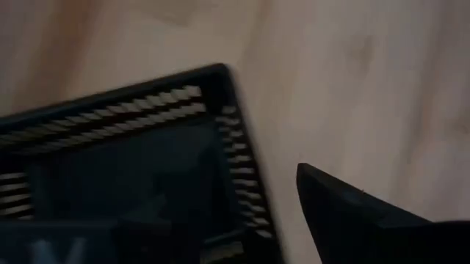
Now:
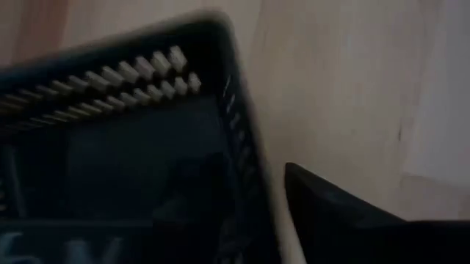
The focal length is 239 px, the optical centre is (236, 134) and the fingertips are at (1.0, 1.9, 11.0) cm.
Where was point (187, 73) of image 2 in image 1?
[192, 102]
